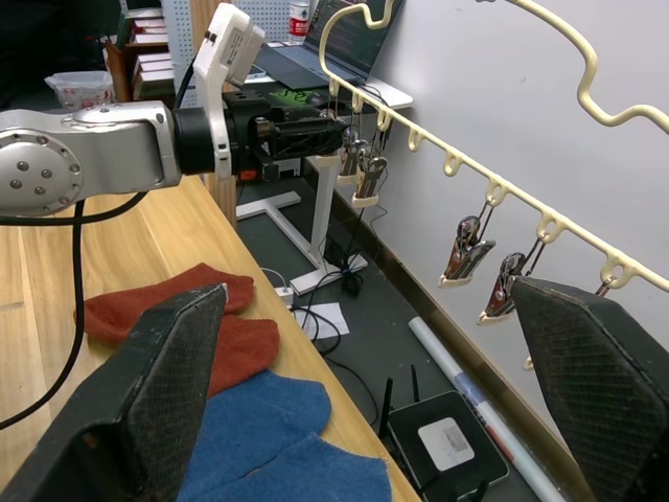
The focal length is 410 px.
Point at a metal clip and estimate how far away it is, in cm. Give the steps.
Location: (470, 250)
Endpoints: (454, 242), (486, 252)
Apparent size = sqrt((486 - 454)^2 + (252 - 242)^2) = 34 px
Actual size ≈ 2.6 cm
Distance from the camera = focal length * actual size / apparent size = 410 * 2.6 / 34 = 31.4 cm
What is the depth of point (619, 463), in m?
0.067
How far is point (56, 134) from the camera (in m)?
0.247
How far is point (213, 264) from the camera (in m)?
0.535
